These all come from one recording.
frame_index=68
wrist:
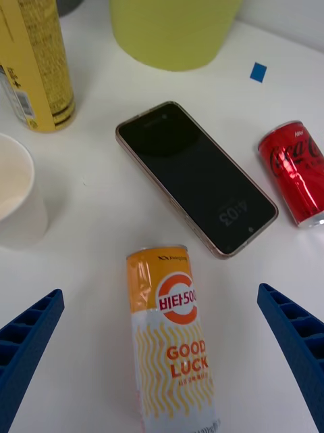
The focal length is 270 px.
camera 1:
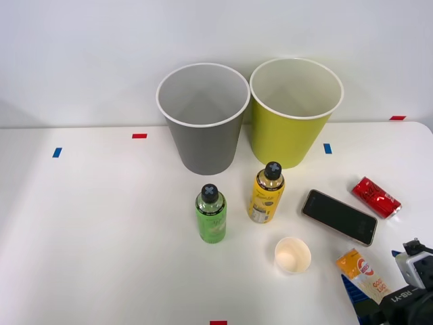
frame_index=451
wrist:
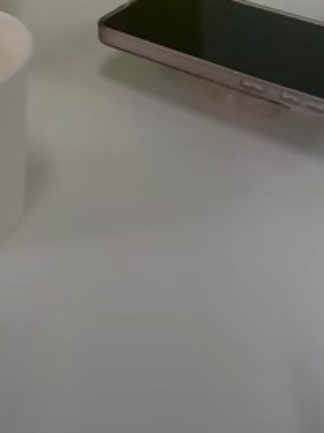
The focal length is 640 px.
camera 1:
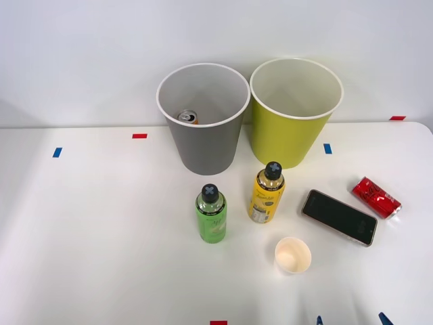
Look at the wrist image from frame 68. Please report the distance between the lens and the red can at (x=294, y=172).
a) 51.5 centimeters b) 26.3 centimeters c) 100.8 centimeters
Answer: b) 26.3 centimeters
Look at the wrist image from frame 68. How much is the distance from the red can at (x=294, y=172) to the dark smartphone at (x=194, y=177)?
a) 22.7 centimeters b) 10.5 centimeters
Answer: b) 10.5 centimeters
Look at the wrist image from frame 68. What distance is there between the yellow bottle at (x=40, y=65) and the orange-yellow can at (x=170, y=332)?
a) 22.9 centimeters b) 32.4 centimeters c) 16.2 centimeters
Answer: a) 22.9 centimeters
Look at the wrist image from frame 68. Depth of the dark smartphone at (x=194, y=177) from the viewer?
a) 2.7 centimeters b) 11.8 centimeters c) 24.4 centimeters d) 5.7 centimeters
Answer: c) 24.4 centimeters
